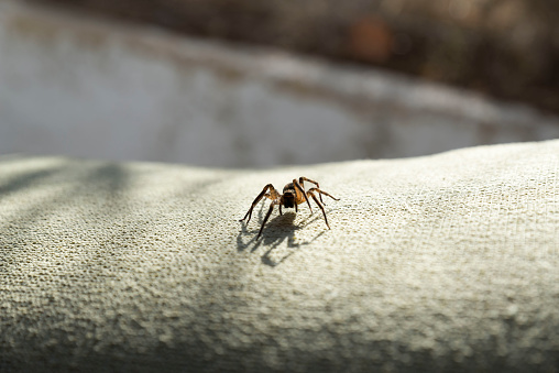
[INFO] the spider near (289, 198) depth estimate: 16.0 cm
